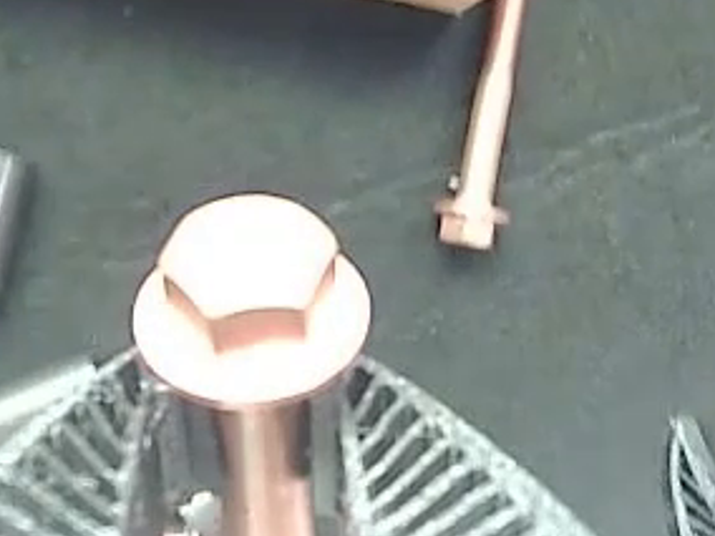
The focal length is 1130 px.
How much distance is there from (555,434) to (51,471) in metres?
0.230

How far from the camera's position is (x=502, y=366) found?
322mm

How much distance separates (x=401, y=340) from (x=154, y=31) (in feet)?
0.376

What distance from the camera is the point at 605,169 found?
33.2 cm

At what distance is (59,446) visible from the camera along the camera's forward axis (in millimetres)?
111

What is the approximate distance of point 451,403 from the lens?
320 millimetres

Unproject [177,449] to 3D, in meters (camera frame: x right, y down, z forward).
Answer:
(-0.019, 0.019, 0.120)

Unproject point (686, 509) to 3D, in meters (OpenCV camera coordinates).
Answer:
(0.064, 0.047, 0.225)

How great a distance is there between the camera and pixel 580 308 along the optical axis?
0.326 meters

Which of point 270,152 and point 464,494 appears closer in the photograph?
point 464,494

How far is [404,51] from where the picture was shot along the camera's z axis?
333 mm

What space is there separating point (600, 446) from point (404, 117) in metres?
0.109

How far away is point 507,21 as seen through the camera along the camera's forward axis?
0.327 metres

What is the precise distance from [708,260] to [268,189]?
5.10 inches

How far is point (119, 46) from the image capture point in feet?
1.074

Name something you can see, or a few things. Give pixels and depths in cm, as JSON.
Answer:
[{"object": "bolt", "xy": [253, 308], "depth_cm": 11.1}]

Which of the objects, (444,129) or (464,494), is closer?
(464,494)

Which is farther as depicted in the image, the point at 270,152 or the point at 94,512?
the point at 270,152
